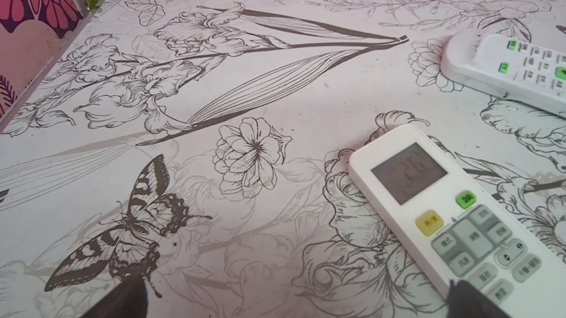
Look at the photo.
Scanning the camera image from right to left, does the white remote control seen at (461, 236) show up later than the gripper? No
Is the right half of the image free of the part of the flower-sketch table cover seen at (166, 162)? Yes
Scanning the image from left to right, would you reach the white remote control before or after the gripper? After
